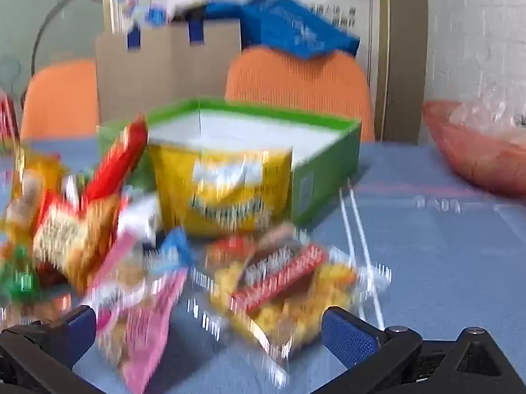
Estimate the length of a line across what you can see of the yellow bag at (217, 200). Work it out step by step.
True span ≈ 6.4 cm
Endpoints: (216, 235), (220, 151)
Apparent span = sqrt((220 - 216)^2 + (235 - 151)^2) = 84 px
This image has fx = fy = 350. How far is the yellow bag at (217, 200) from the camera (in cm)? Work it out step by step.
Depth = focal length * true span / apparent span = 350 * 6.4 / 84 = 26.7 cm
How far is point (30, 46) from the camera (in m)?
1.178
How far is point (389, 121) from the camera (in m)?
1.031
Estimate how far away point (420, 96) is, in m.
0.951
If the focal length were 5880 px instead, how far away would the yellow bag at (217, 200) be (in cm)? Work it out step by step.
Depth = focal length * true span / apparent span = 5880 * 6.4 / 84 = 448.0 cm
